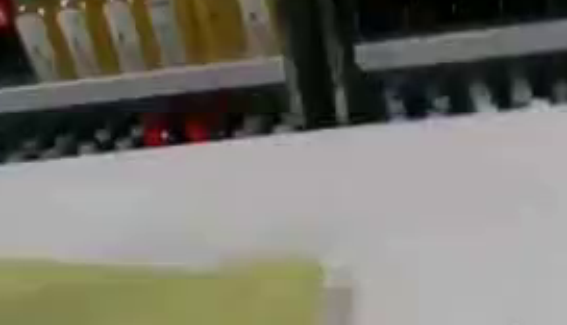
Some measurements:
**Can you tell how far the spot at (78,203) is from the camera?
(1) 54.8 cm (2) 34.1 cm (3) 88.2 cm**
1

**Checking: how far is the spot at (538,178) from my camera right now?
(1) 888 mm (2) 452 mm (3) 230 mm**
2

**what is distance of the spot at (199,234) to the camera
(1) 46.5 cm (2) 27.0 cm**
1

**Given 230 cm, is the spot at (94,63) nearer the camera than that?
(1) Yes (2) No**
1

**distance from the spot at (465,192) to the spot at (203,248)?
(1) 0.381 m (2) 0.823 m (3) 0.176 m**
3

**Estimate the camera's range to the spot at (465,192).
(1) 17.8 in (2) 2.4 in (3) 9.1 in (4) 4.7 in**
1

